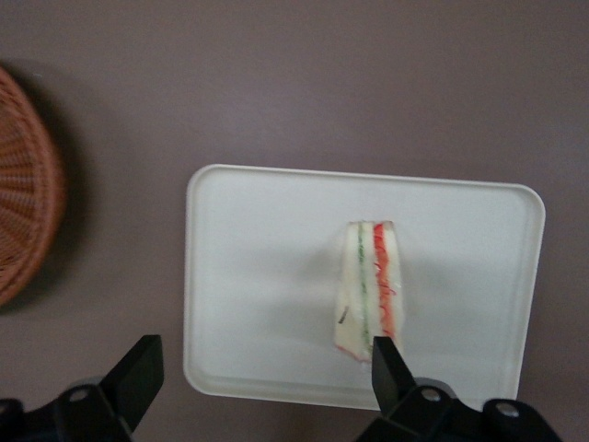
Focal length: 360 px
I'd like the distance from the camera to the spot at pixel (488, 225). Give it in m. approximately 0.381 m
I'd like the distance from the camera to the spot at pixel (571, 165). Give it in m. approximately 0.370 m
I'd like the distance from the camera to the spot at pixel (420, 408). Give it in m. approximately 0.097 m
I'd like the distance from the camera to the spot at pixel (165, 426). Give it in m. approximately 0.430 m
